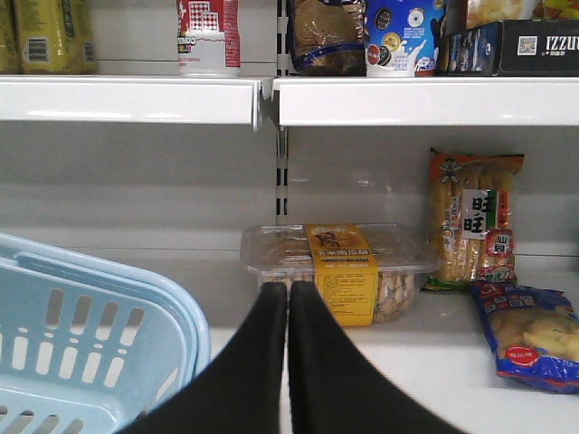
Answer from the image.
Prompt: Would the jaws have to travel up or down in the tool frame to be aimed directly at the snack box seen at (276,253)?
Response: down

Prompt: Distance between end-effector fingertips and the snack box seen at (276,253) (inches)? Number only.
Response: 17.0

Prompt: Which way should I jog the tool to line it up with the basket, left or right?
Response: left

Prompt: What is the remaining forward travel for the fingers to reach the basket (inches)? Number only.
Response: 6.3

